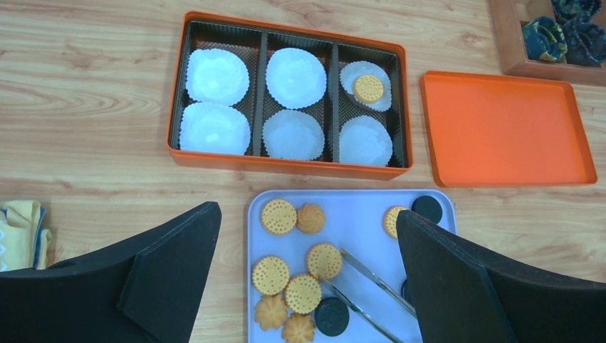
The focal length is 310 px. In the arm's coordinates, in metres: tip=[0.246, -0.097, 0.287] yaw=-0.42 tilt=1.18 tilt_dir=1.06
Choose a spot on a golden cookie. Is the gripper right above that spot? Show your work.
Golden cookie: at (270, 269)
Going straight down, the gripper lands at: (264, 247)
Gap right in the image ≈ 0.009 m
Gap up in the image ≈ -0.028 m
Image right, in the arm's axes = (cos(yaw), sin(yaw)) = (cos(-0.42), sin(-0.42)) = (0.913, -0.408)
Image up, in the arm's axes = (-sin(yaw), cos(yaw)) = (0.408, 0.913)
Move = gap right × image right + gap up × image up = 0.009 × (0.913, -0.408) + (-0.028) × (0.408, 0.913) = (-0.003, -0.029) m
New position = tip + move = (0.246, -0.097) + (-0.003, -0.029) = (0.243, -0.126) m
Distance to move = √((-0.003)² + (-0.029)²) = 0.029 m
Lined up (within 0.02 m)? 0.029 ≥ 0.02, so no
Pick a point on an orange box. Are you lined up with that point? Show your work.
Orange box: at (249, 37)
Going straight down, the gripper lands at: (264, 247)
Gap right in the image ≈ -0.042 m
Gap up in the image ≈ 0.290 m
Image right, in the arm's axes = (cos(yaw), sin(yaw)) = (cos(-0.42), sin(-0.42)) = (0.913, -0.408)
Image up, in the arm's axes = (-sin(yaw), cos(yaw)) = (0.408, 0.913)
Move = gap right × image right + gap up × image up = -0.042 × (0.913, -0.408) + 0.290 × (0.408, 0.913) = (0.080, 0.282) m
New position = tip + move = (0.246, -0.097) + (0.080, 0.282) = (0.326, 0.185) m
Distance to move = √(0.080² + 0.282²) = 0.293 m
Lined up (within 0.02 m)? 0.293 ≥ 0.02, so no
